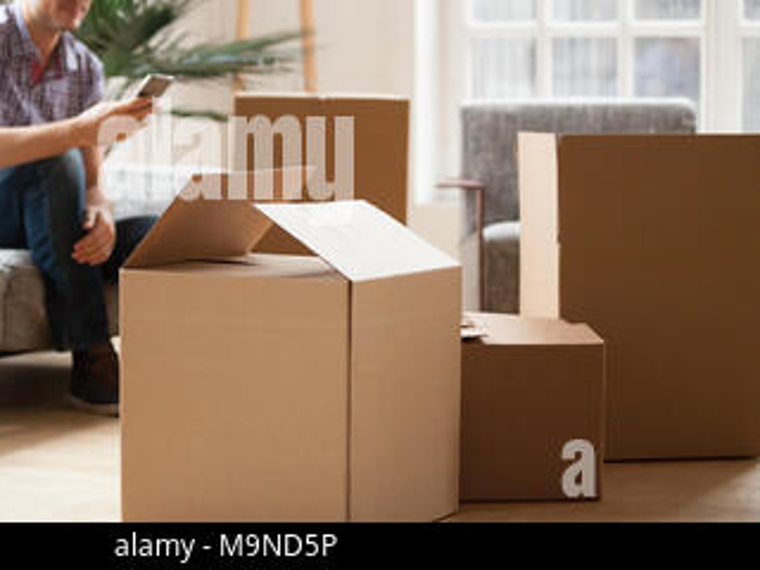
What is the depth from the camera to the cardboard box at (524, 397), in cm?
255.3
